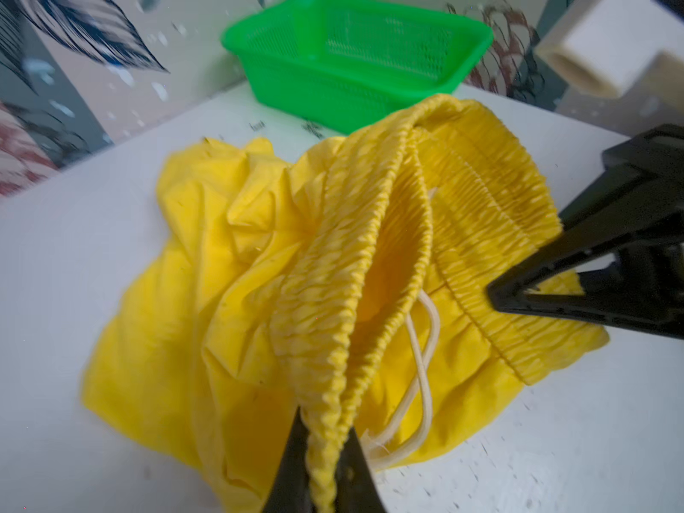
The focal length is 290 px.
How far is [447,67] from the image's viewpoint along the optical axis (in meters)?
0.497

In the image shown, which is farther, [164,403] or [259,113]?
[259,113]

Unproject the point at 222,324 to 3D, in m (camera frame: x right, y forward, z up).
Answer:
(-0.086, 0.200, -0.045)

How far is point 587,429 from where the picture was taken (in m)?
0.235

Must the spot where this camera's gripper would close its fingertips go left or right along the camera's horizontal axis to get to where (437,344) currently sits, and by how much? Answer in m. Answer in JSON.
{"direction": "right", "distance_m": 0.064}

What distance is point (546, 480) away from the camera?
0.708 feet

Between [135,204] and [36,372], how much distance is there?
7.85 inches

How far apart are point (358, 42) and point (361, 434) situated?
0.618 meters

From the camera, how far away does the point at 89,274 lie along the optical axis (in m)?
0.295

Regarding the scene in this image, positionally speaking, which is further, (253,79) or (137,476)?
(253,79)

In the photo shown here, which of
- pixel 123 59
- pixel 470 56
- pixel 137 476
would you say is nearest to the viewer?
pixel 137 476

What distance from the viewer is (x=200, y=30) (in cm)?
49.2

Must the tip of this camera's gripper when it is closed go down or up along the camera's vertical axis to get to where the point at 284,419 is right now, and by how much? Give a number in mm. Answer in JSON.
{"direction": "down", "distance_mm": 45}

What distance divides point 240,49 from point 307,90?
0.115m

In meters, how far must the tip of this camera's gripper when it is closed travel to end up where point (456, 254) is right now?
0.116

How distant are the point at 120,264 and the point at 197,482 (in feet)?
0.742

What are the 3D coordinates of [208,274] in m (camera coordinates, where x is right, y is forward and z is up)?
(-0.121, 0.251, -0.015)

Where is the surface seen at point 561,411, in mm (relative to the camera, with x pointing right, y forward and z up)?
(170, 242, -113)

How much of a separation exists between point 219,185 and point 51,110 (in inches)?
13.19

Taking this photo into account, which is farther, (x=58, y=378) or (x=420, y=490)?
(x=58, y=378)

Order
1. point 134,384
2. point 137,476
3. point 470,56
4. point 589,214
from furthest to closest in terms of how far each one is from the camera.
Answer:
point 470,56 > point 134,384 > point 137,476 > point 589,214

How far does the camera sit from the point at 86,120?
16.59 inches

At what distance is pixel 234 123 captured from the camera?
18.39 inches

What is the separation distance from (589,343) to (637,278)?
37mm

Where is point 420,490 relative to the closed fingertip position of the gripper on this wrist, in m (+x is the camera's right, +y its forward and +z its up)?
(0.062, 0.113, -0.103)

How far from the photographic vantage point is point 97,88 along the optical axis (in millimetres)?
416

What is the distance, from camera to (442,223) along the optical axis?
0.171m
